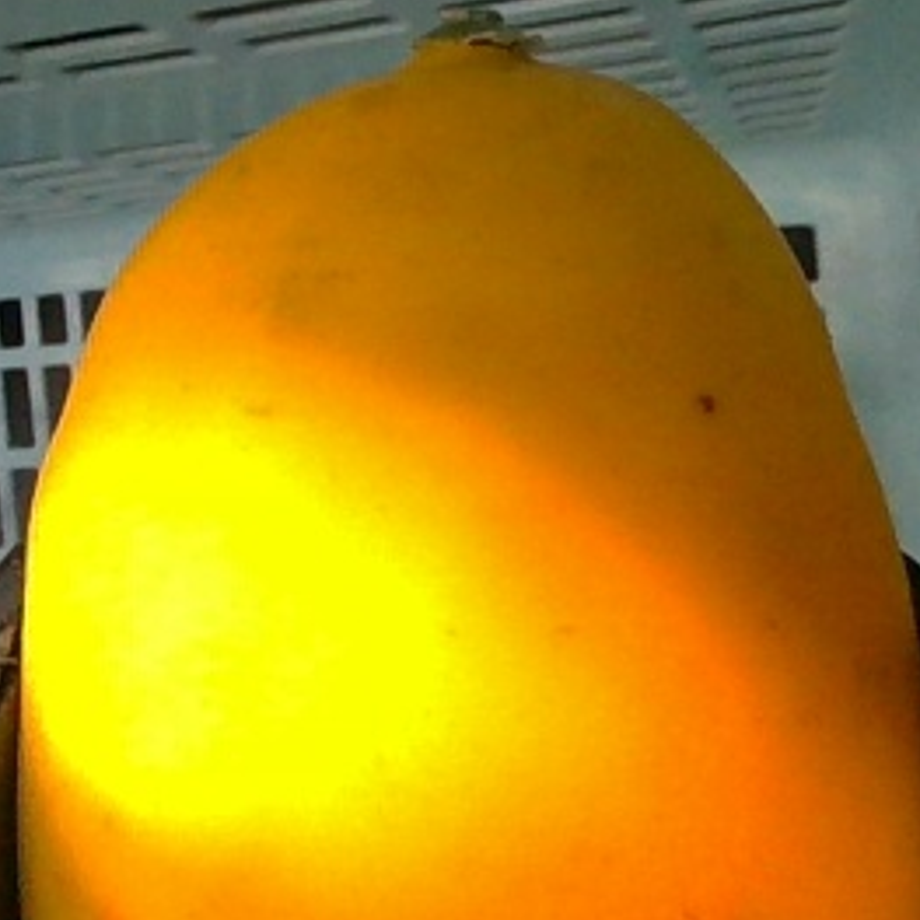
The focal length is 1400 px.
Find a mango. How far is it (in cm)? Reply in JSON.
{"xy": [477, 571], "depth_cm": 6.9}
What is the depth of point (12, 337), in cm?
38.5
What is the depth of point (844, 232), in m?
0.302
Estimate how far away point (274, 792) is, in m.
0.070
